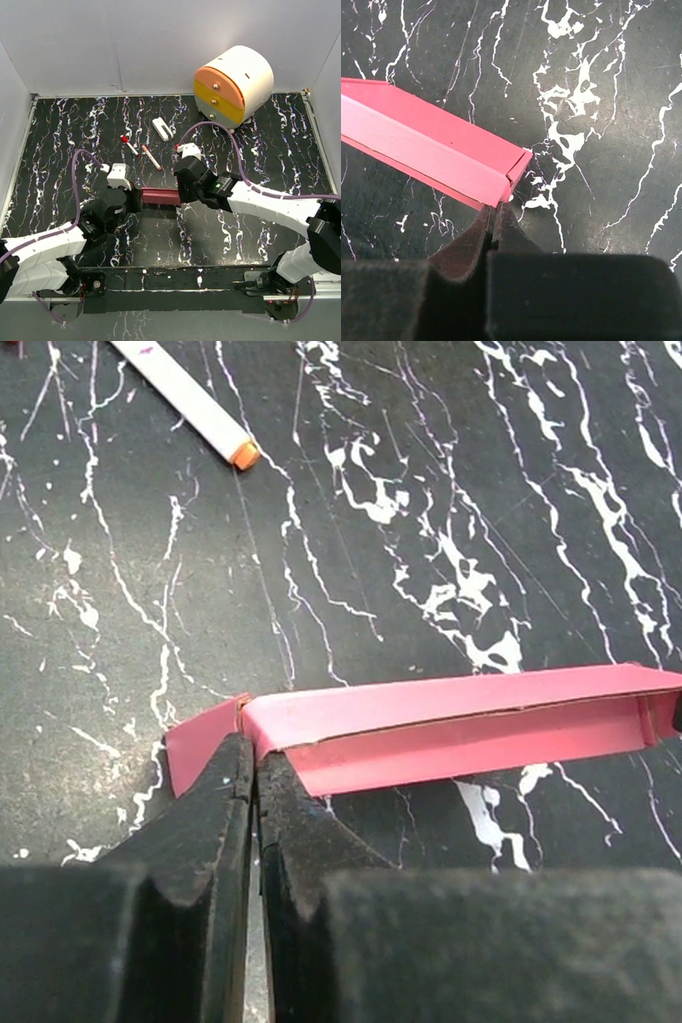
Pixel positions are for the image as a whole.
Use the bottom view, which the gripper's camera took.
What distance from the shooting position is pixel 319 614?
0.26 m

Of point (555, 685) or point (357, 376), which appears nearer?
point (555, 685)

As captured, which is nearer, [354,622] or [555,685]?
[555,685]

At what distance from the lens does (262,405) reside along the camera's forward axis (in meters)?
0.28

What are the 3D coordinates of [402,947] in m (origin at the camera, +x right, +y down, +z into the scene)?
(0.003, 0.013, 0.032)

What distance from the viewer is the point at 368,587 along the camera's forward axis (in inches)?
10.74

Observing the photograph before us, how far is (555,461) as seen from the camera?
0.34m

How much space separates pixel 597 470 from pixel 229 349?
0.20 meters

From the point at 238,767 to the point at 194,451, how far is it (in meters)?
0.18

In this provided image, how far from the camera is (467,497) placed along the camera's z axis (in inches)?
12.19

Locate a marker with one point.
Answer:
(167,382)

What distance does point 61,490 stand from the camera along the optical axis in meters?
0.23

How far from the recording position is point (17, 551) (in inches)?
8.51

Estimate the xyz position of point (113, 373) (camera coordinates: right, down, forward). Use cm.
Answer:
(-9.1, -12.3, 25.1)

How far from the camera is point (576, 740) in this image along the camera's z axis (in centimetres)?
18.6

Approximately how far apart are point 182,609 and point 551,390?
0.795 ft

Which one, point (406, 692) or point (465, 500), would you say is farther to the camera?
point (465, 500)

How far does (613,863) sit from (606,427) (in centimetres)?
22.8

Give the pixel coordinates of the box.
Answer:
[452,727]
